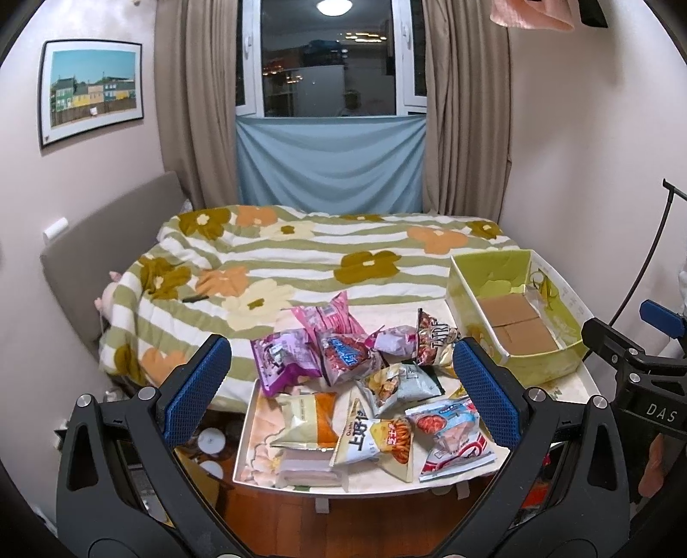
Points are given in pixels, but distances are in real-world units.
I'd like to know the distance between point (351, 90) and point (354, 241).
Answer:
Close to 1.011 m.
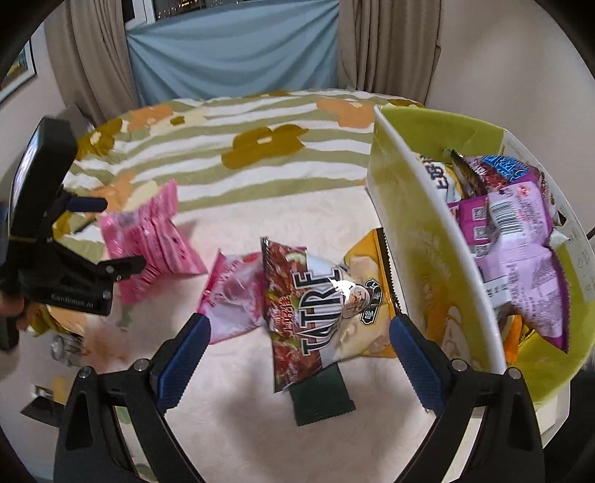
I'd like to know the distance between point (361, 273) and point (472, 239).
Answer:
Close to 0.084 m.
